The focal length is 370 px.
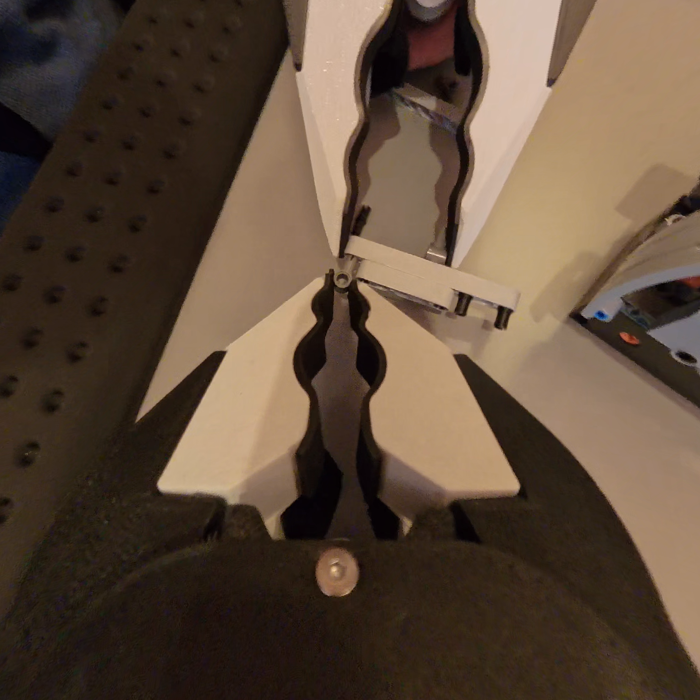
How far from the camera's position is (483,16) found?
4.05 inches

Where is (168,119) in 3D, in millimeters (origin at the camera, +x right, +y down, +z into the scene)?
(-96, -123, 181)

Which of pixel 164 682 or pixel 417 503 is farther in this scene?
pixel 417 503

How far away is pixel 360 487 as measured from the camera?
0.511 ft

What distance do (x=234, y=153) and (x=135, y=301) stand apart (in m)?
0.094

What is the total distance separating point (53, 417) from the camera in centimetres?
15.4

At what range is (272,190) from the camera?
0.619 ft

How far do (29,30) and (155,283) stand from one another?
0.538 feet

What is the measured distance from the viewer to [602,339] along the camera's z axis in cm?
15.6

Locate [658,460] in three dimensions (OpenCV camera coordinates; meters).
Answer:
(0.116, 0.039, 0.146)

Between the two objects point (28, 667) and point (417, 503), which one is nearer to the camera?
point (28, 667)

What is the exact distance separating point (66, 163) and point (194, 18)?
112mm

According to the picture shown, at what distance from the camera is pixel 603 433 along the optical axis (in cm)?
15.0

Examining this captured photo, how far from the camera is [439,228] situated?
6.88 inches

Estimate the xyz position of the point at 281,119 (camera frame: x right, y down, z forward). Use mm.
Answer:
(-39, -133, 197)

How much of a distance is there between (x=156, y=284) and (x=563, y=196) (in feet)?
0.645

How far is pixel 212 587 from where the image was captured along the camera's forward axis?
51mm

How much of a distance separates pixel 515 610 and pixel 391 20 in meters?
0.152

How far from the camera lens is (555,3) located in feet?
0.327
